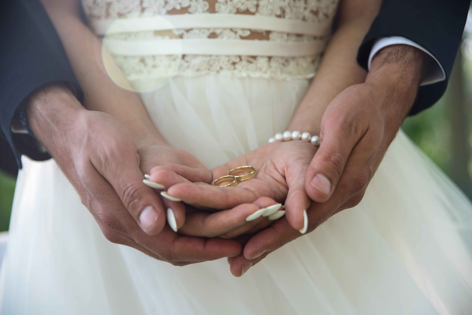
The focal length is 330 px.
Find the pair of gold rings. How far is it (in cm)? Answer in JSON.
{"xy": [236, 178], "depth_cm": 26.8}
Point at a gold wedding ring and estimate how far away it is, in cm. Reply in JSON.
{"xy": [245, 175], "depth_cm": 26.4}
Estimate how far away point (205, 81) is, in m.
0.33
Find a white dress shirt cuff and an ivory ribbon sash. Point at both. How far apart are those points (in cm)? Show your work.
White dress shirt cuff: pixel (430, 72), depth ~ 32.8 cm
Ivory ribbon sash: pixel (214, 24), depth ~ 32.3 cm
Offset in the image plane ~ 21.7 cm
Depth offset = 32.8 - 32.3 = 0.5 cm
Straight-line distance = sqrt(offset in the image plane**2 + depth offset**2) = sqrt(21.7**2 + 0.5**2) = 21.7 cm
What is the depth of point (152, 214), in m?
0.21
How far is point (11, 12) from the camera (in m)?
0.30
